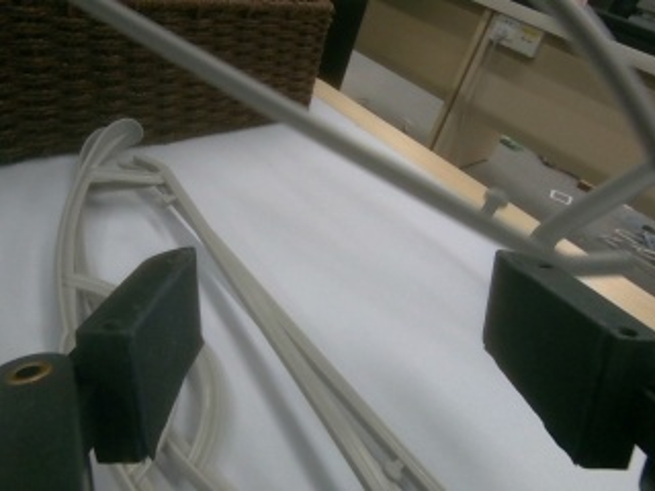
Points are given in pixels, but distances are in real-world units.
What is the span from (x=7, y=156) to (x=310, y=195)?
24.3 cm

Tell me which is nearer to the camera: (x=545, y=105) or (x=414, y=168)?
(x=414, y=168)

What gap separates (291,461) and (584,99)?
1618 mm

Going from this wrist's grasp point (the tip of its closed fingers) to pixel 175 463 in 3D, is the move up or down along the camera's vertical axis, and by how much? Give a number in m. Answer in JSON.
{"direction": "down", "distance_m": 0.095}

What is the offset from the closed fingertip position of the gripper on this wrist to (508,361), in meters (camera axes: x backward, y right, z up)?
(0.015, 0.036, -0.018)

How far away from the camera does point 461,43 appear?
168.4 cm

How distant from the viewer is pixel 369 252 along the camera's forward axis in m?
0.364

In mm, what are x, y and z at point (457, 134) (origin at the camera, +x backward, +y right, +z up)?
(-1940, 555, 479)

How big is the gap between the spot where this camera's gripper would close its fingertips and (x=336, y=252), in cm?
24.0

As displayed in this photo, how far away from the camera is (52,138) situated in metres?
0.338

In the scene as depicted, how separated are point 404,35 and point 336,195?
5.484ft

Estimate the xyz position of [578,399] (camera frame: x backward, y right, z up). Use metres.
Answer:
(-0.076, 0.042, -0.026)

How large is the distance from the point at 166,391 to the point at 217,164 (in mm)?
351

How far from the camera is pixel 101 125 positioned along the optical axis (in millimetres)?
359

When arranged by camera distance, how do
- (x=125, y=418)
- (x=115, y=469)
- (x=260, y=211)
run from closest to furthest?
(x=125, y=418), (x=115, y=469), (x=260, y=211)

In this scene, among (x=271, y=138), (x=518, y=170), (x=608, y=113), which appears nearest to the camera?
(x=271, y=138)

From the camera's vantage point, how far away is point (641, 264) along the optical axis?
1.824 meters

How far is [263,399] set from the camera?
0.786ft

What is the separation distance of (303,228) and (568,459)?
0.765ft

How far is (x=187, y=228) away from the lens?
329 mm

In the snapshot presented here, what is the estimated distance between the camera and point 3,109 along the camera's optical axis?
0.303 meters

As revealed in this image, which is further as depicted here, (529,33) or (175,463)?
(529,33)

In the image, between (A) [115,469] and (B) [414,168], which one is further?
(B) [414,168]

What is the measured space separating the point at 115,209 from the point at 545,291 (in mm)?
310

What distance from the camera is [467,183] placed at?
0.549 meters

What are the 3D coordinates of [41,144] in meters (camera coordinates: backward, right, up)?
(-0.335, -0.224, 0.080)

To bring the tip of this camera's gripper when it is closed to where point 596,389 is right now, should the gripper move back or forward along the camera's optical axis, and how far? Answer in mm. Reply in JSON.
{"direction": "back", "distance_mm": 40}
